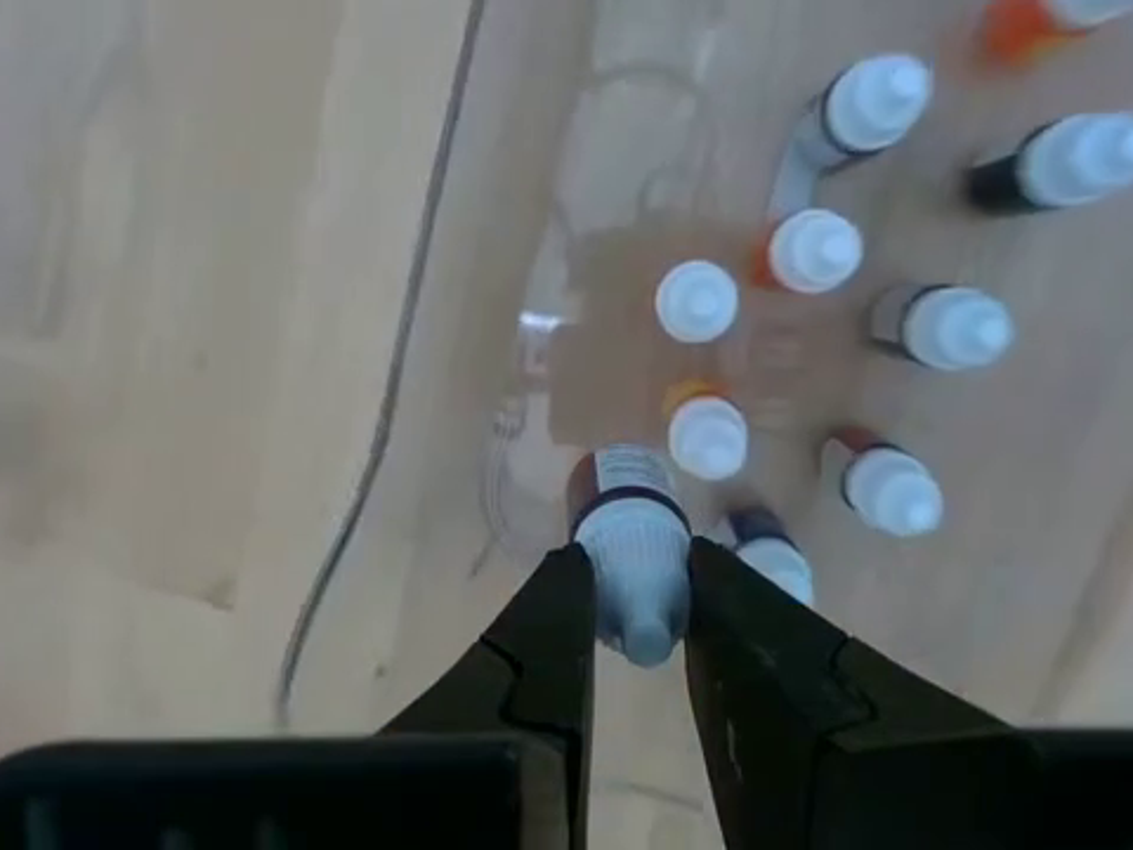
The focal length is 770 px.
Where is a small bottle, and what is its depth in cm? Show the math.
Pixel: (1089, 152)
Opposite edges: (1053, 125), (1079, 203)
Size in the image = √((1079 - 1053)² + (203 - 125)²) = 82 px
True size ≈ 1.6 cm
Depth = focal length × true size / size in the image = 770 × 1.6 / 82 = 15.0 cm
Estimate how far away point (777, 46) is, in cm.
18.2
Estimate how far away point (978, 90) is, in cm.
18.1
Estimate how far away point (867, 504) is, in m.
0.17
